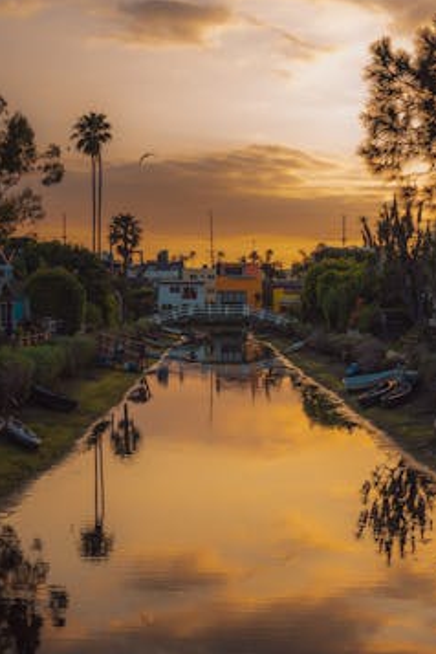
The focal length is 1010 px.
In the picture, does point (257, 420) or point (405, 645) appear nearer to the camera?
point (405, 645)

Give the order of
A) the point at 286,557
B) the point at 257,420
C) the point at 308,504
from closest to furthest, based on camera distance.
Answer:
1. the point at 286,557
2. the point at 308,504
3. the point at 257,420

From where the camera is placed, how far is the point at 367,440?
40.8 metres

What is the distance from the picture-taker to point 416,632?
1590 cm

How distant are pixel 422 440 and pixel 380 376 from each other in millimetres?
16171

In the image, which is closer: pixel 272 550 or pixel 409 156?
pixel 409 156

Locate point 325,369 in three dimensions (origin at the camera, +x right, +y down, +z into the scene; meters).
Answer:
(8.29, 3.31, 77.87)

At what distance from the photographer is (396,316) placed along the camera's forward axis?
78325mm

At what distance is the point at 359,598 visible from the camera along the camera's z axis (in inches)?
705

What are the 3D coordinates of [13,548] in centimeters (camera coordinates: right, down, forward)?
(-444, 482, 2154)

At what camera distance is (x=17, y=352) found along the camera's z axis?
47780mm

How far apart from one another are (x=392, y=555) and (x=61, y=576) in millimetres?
6996

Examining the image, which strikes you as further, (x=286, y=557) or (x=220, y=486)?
(x=220, y=486)

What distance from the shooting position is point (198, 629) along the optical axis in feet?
52.2

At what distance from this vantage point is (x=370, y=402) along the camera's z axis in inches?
2008

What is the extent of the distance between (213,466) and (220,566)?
545 inches

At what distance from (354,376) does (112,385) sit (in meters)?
14.7

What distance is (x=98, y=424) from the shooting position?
45.3 m

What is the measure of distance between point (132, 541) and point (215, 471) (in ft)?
34.3

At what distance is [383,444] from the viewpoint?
39.6m

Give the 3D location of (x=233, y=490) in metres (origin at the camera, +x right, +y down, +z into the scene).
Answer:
(0.46, 4.81, 29.34)

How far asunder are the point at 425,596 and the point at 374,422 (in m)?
28.5

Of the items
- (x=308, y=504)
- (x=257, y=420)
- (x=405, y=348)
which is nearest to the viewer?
(x=308, y=504)
